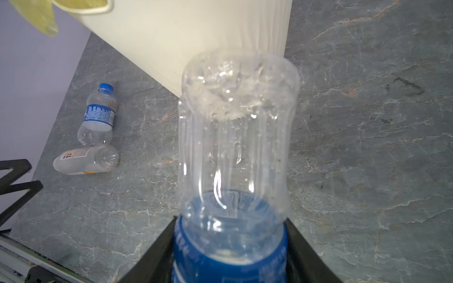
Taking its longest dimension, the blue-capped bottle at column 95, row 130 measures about 16.0cm.
